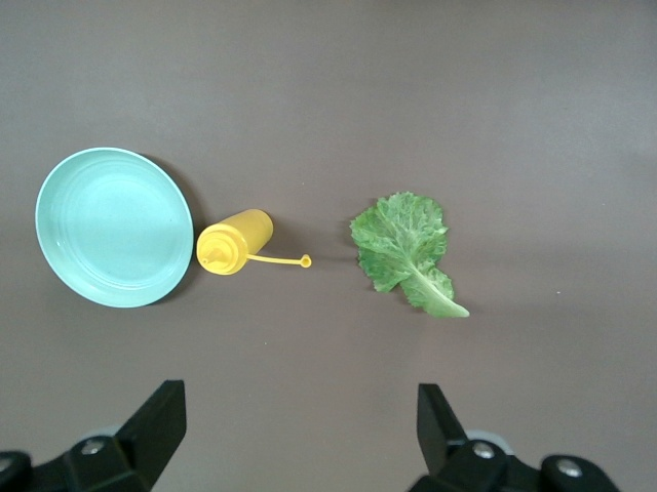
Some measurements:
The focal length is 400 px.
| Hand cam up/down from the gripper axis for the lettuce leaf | up |
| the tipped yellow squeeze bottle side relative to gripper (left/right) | left |
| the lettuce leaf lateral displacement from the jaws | right: 0.100 m |
